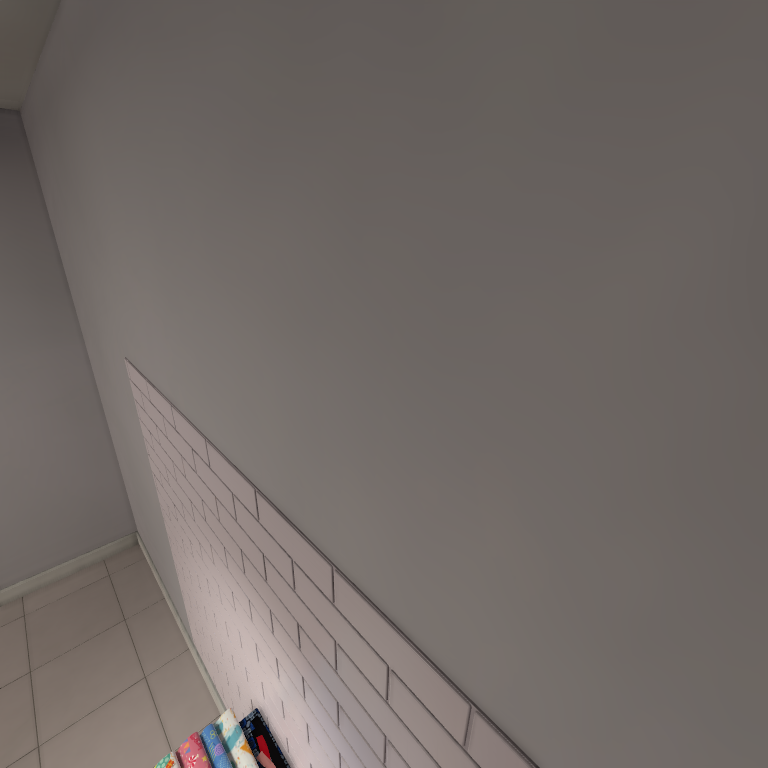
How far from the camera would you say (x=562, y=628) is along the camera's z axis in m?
0.293

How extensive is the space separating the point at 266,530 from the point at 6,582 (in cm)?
260.7

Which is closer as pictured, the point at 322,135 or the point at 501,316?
the point at 501,316

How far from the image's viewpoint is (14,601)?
7.429 feet

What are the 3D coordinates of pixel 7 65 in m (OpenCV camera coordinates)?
(-1.174, -0.993, 1.219)

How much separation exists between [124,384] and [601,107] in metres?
1.732

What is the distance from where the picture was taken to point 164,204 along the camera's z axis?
691 millimetres

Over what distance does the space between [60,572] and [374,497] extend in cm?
296.5

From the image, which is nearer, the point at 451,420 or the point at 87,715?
the point at 451,420

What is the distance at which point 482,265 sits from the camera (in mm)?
266

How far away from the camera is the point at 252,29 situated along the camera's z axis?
386 millimetres

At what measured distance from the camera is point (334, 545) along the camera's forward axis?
1.761 ft

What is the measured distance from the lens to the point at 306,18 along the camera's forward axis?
1.078 feet

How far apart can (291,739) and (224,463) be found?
0.736 meters

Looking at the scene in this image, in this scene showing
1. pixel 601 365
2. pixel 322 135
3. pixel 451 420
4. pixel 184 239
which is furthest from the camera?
pixel 184 239

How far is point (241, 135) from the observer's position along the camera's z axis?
44.9 cm

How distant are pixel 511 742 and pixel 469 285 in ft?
1.371

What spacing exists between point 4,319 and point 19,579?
1517 millimetres

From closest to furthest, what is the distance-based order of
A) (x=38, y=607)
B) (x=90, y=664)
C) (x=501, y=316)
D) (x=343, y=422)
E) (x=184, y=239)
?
(x=501, y=316) → (x=343, y=422) → (x=184, y=239) → (x=90, y=664) → (x=38, y=607)

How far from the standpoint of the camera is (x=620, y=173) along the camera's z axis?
19.7 centimetres

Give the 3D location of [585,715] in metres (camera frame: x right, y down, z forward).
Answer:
(0.153, 0.252, 0.298)

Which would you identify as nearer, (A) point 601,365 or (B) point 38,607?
(A) point 601,365

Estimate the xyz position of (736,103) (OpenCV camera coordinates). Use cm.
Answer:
(14.6, -11.7, 16.2)
